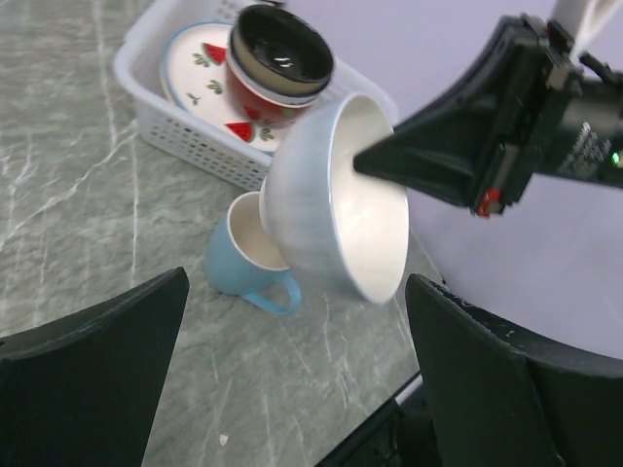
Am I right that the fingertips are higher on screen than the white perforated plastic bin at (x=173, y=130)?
no
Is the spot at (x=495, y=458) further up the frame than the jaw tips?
no
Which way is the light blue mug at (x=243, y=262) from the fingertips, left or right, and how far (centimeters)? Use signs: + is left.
5.4
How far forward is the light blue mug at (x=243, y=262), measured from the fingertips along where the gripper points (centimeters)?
11.4
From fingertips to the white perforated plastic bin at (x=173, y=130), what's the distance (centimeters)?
31.6
